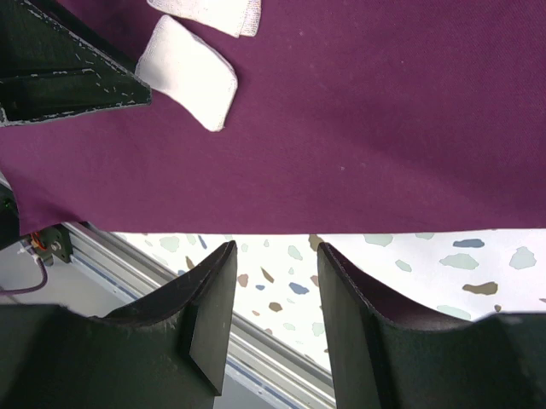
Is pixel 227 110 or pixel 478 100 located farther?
pixel 227 110

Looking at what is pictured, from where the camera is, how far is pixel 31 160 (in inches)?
15.84

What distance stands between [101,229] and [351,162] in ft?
1.09

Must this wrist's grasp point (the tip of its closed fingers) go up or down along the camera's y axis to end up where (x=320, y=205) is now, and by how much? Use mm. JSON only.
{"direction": "up", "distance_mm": 21}

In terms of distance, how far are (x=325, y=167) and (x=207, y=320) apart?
14.7 cm

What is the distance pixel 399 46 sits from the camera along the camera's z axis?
162 mm

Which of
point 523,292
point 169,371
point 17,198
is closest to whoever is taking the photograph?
point 169,371

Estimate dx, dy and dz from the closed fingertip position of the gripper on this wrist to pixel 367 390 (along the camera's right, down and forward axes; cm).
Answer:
(2.0, 2.0, -8.0)

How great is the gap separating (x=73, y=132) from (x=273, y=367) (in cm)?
32.5

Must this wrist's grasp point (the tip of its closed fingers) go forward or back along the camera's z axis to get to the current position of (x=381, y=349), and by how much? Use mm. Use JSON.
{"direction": "back", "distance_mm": 90}

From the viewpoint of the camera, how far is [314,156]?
0.707 ft

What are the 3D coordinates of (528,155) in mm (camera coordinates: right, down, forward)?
(118, -26, 158)

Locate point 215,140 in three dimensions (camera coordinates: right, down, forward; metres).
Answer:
(-0.048, -0.052, 0.248)

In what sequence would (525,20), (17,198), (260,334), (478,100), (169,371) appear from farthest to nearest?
1. (17,198)
2. (260,334)
3. (478,100)
4. (525,20)
5. (169,371)

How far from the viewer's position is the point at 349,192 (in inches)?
8.53

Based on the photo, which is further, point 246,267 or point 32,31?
point 246,267

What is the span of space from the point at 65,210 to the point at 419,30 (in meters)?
0.45

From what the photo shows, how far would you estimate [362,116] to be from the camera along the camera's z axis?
188 mm

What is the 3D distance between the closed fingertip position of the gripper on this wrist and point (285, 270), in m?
0.14

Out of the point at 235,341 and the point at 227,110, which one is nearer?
the point at 227,110

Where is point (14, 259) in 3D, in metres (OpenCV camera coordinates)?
(-0.497, 0.093, 0.622)

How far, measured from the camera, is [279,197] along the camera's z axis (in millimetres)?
246

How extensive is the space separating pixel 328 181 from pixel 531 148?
0.11m

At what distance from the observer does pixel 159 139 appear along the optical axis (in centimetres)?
27.5

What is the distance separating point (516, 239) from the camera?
0.602 feet

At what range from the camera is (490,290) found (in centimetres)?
20.6

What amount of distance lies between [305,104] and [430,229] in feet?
0.35
